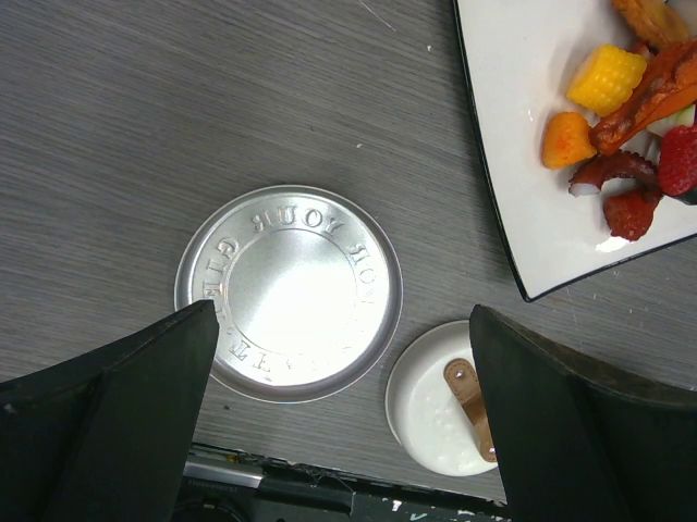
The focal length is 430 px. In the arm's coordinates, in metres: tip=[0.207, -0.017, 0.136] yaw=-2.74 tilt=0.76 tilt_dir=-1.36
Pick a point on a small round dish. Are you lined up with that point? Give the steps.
Small round dish: pixel (296, 266)
Spot straight below the gripper: (308, 261)
Gap right in the picture ≈ -0.008 m
Gap up in the picture ≈ -0.003 m
Picture right, in the arm's axes = (cos(yaw), sin(yaw)) = (cos(-2.74), sin(-2.74)) = (-0.920, -0.391)
Picture up, in the arm's axes = (-sin(yaw), cos(yaw)) = (0.391, -0.920)
Move = gap right × picture right + gap up × picture up = -0.008 × (-0.920, -0.391) + (-0.003) × (0.391, -0.920) = (0.006, 0.006) m
Target = tip + move = (0.207, -0.017) + (0.006, 0.006) = (0.213, -0.011) m
Distance to move = √(0.006² + 0.006²) = 0.008 m
Lined up (within 0.02 m)? 0.008 < 0.02, so yes
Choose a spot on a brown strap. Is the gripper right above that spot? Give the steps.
Brown strap: pixel (461, 375)
Spot straight below the gripper: (308, 261)
Gap right in the picture ≈ 0.095 m
Gap up in the picture ≈ -0.072 m
Picture right, in the arm's axes = (cos(yaw), sin(yaw)) = (cos(-2.74), sin(-2.74)) = (-0.920, -0.391)
Picture up, in the arm's axes = (-sin(yaw), cos(yaw)) = (0.391, -0.920)
Move = gap right × picture right + gap up × picture up = 0.095 × (-0.920, -0.391) + (-0.072) × (0.391, -0.920) = (-0.116, 0.029) m
Target = tip + move = (0.207, -0.017) + (-0.116, 0.029) = (0.091, 0.012) m
Distance to move = √((-0.116)² + 0.029²) = 0.120 m
Lined up (within 0.02 m)? 0.120 ≥ 0.02, so no
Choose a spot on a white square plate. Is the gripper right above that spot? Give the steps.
White square plate: pixel (524, 46)
Spot straight below the gripper: (308, 261)
Gap right in the picture ≈ 0.128 m
Gap up in the picture ≈ 0.133 m
Picture right, in the arm's axes = (cos(yaw), sin(yaw)) = (cos(-2.74), sin(-2.74)) = (-0.920, -0.391)
Picture up, in the arm's axes = (-sin(yaw), cos(yaw)) = (0.391, -0.920)
Move = gap right × picture right + gap up × picture up = 0.128 × (-0.920, -0.391) + 0.133 × (0.391, -0.920) = (-0.066, -0.172) m
Target = tip + move = (0.207, -0.017) + (-0.066, -0.172) = (0.141, -0.189) m
Distance to move = √((-0.066)² + (-0.172)²) = 0.184 m
Lined up (within 0.02 m)? 0.184 ≥ 0.02, so no
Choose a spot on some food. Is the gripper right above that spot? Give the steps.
Food: pixel (567, 146)
Spot straight below the gripper: (308, 261)
Gap right in the picture ≈ 0.154 m
Gap up in the picture ≈ 0.073 m
Picture right, in the arm's axes = (cos(yaw), sin(yaw)) = (cos(-2.74), sin(-2.74)) = (-0.920, -0.391)
Picture up, in the arm's axes = (-sin(yaw), cos(yaw)) = (0.391, -0.920)
Move = gap right × picture right + gap up × picture up = 0.154 × (-0.920, -0.391) + 0.073 × (0.391, -0.920) = (-0.113, -0.127) m
Target = tip + move = (0.207, -0.017) + (-0.113, -0.127) = (0.094, -0.144) m
Distance to move = √((-0.113)² + (-0.127)²) = 0.170 m
Lined up (within 0.02 m)? 0.170 ≥ 0.02, so no
